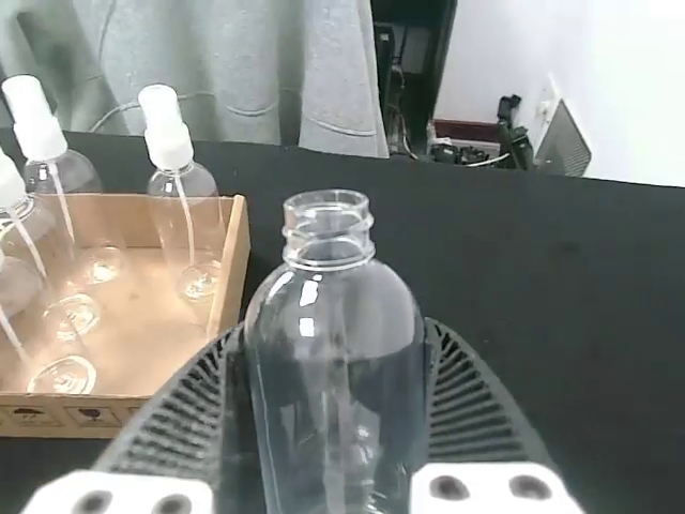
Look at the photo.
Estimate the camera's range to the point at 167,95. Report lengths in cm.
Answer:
I'd say 23.8 cm.
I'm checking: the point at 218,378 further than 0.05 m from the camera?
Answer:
yes
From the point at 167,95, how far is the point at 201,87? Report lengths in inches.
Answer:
Around 15.3 in.
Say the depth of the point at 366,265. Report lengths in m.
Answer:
About 0.112 m.
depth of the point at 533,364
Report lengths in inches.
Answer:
11.6 in from the camera.
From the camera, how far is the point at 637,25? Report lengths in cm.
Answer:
It's 85.8 cm away.
